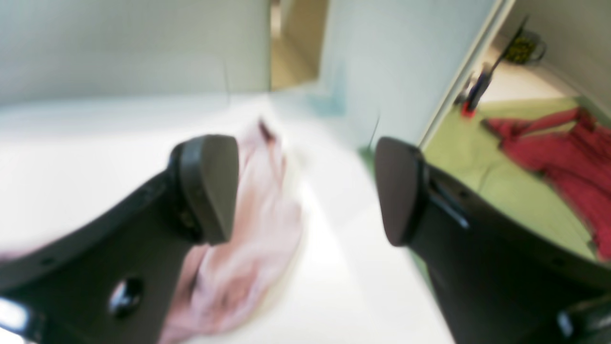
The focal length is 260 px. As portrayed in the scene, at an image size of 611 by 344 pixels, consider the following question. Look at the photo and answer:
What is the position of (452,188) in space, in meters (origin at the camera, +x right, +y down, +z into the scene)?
(0.041, 0.004, 0.074)

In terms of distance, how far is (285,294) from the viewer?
1.083 feet

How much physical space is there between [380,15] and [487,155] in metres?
0.38

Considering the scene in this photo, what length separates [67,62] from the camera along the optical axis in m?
0.48

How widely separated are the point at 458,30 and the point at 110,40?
56.5cm

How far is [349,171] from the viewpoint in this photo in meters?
0.49

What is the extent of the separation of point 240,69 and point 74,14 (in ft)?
0.94

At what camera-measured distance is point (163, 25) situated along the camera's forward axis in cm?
46.8

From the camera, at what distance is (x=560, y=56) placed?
1.01 meters

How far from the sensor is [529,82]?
88.9cm

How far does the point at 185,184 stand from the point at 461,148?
0.62 meters

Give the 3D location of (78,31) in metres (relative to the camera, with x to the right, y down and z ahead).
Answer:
(-0.398, -0.245, 0.450)

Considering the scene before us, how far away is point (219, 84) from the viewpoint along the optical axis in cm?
58.3

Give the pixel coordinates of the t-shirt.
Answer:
(248, 238)

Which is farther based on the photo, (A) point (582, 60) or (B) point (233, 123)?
(A) point (582, 60)

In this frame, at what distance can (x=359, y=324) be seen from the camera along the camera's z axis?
31.7cm

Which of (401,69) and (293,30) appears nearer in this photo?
(401,69)

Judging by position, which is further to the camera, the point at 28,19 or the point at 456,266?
the point at 28,19
